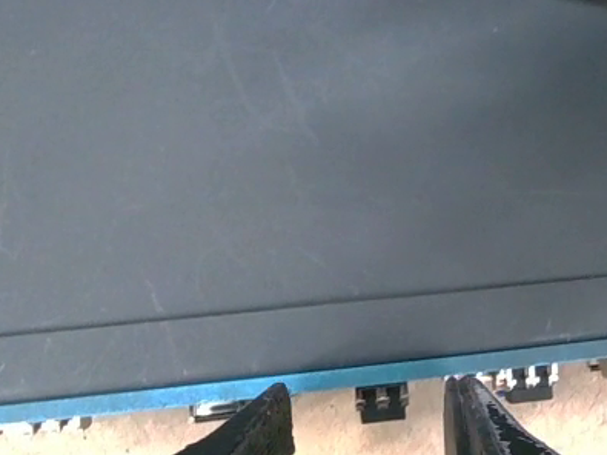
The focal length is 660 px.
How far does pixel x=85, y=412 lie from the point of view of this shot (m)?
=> approx. 0.160 m
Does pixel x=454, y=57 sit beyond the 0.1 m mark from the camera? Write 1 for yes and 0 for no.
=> 1
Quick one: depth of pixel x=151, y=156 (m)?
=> approx. 0.168 m
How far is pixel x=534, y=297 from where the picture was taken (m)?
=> approx. 0.158 m
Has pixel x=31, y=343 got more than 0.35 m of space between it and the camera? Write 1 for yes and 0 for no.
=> 0
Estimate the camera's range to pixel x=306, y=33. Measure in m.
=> approx. 0.171 m
